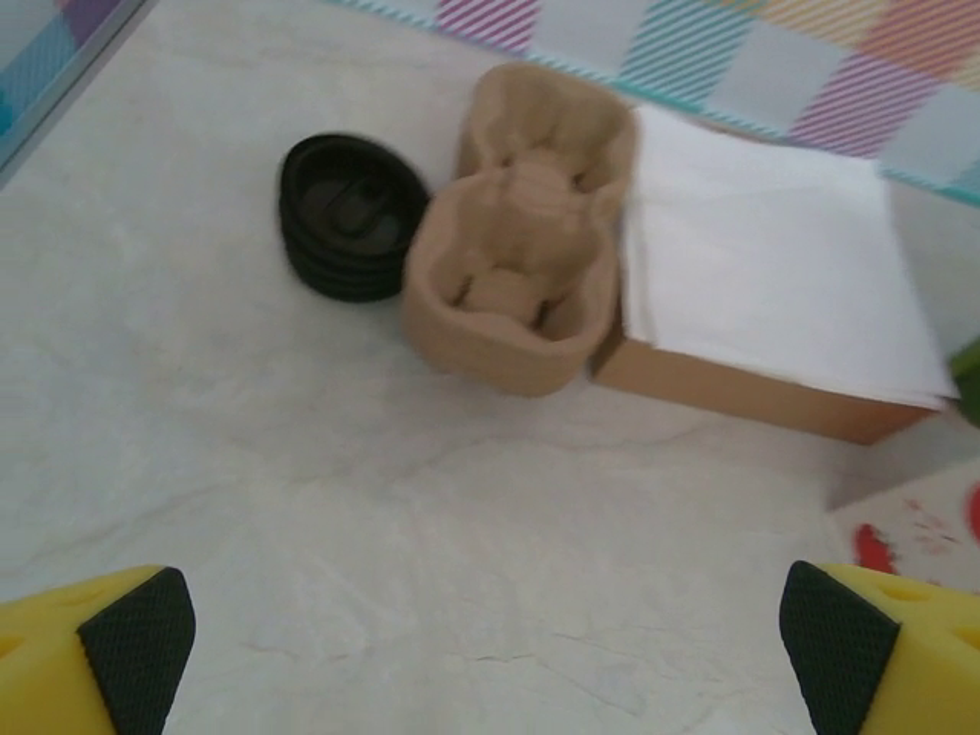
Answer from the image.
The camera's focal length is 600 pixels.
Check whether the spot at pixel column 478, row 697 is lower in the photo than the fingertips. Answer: yes
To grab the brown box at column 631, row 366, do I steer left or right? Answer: right
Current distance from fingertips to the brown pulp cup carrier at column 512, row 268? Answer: 27.7 centimeters
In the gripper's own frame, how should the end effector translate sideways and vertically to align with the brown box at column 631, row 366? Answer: right by 9.0 centimeters, down by 8.5 centimeters
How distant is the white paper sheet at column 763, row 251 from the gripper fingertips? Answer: 36.4 centimeters
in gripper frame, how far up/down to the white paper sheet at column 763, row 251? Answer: down by 2.9 centimeters
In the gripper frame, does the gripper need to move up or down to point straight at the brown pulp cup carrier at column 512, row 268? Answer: down
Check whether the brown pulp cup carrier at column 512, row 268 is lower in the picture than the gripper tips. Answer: no
